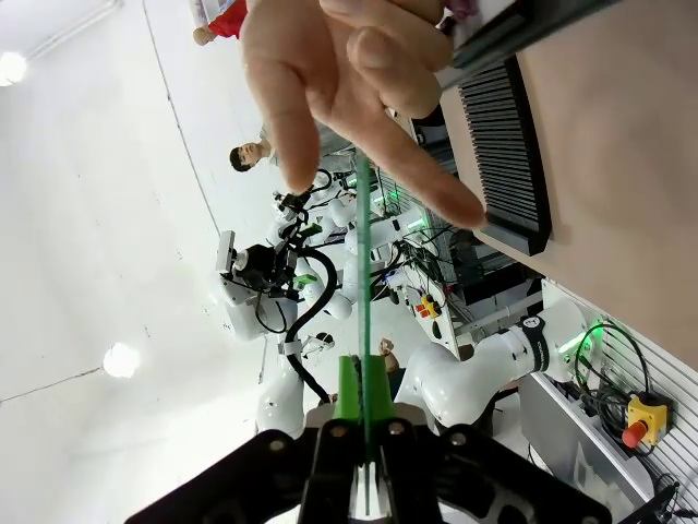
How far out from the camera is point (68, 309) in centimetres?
462.1

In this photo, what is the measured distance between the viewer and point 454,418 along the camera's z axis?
0.700 m

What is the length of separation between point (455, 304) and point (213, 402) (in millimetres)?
3591

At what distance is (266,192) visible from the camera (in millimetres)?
4579

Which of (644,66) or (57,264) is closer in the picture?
(644,66)

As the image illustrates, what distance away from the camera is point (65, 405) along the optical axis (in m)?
4.672

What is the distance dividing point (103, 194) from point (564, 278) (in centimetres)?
518.3

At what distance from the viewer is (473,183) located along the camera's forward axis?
0.781 meters

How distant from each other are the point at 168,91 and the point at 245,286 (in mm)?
4408

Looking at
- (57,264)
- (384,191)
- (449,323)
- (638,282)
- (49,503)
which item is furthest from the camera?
(57,264)

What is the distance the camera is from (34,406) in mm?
4299

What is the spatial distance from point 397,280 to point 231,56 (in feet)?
11.105

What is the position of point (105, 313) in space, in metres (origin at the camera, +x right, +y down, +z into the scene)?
(-3.440, 0.621, 4.744)

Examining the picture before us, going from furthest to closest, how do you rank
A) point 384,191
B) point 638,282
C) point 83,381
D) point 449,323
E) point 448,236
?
point 83,381 → point 384,191 → point 449,323 → point 448,236 → point 638,282

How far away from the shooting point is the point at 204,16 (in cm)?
361.4

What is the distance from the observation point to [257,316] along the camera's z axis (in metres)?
0.769

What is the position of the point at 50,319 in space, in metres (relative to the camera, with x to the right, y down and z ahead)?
(-4.454, 0.739, 4.595)

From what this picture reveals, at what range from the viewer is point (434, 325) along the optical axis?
2.280 m

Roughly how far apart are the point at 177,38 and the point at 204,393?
453.9 centimetres

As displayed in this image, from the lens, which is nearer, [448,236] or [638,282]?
[638,282]

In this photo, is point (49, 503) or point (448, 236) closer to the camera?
point (448, 236)

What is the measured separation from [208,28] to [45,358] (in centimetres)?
536.9

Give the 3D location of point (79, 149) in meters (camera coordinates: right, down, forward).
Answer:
(-3.476, -1.544, 4.013)
